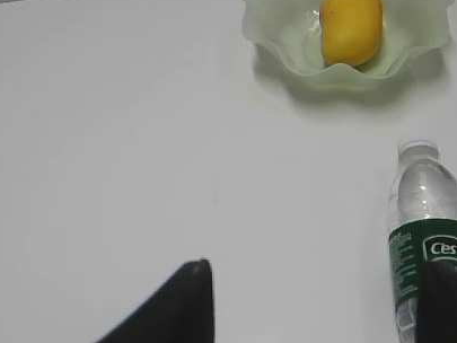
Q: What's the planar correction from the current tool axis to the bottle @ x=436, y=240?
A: right by 0.082 m; down by 0.107 m
